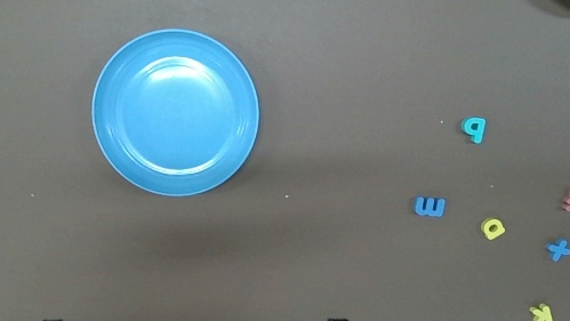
is the round mid-blue plate at (174, 102) thinner than 4 inches across
Return a boolean.
Answer:
false
Depth of the round mid-blue plate at (174, 102) from the viewer?
Answer:
21.3 inches
